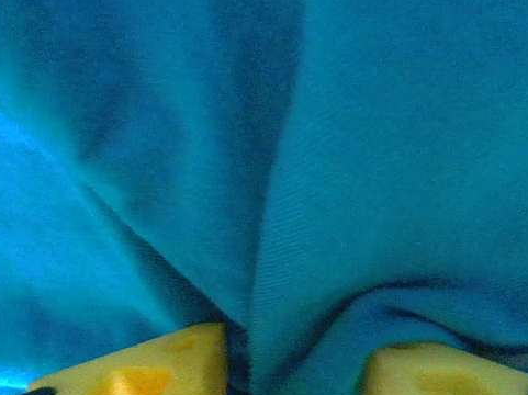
Based on the wrist camera, what up or down move of the end effector aligns it with the blue cloth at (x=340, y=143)? No need to be exact. Up: 48 mm.
how far sideways is the blue cloth from the tool tip
No need to be exact. Right: 7 mm.
